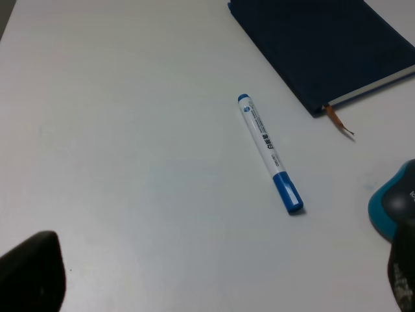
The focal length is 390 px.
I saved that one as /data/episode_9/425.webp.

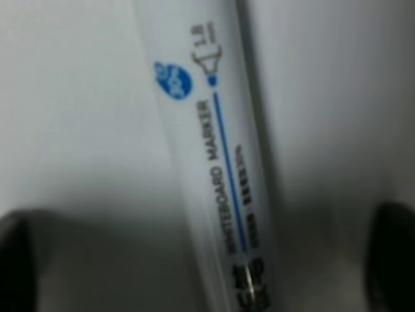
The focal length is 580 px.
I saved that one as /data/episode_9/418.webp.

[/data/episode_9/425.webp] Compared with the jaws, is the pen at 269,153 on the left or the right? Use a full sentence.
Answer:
Horizontally, the pen at 269,153 is offset from the gripper to the right.
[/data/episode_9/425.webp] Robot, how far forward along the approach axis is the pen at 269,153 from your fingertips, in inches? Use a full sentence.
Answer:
Along the gripper's pointing direction, the pen at 269,153 lies ahead of the fingertips by 10.3 inches.
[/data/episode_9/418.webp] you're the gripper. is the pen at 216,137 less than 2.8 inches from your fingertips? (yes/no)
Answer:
Yes.
